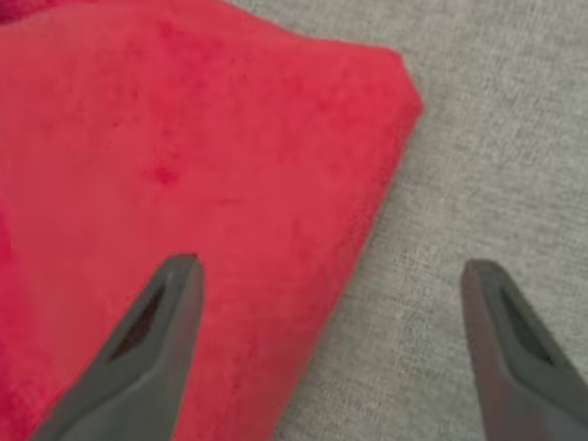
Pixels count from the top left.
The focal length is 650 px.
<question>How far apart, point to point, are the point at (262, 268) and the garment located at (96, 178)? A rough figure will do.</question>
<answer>Approx. 5cm.</answer>
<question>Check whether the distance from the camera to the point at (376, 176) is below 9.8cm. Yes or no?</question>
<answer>No.</answer>
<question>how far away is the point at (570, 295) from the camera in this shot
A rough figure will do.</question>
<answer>Approx. 15cm.</answer>
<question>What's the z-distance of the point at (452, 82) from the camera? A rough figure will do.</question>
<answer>Approx. 17cm.</answer>
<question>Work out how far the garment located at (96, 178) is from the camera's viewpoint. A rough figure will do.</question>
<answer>Approx. 17cm.</answer>
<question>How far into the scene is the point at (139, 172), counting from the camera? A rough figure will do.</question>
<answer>Approx. 17cm.</answer>
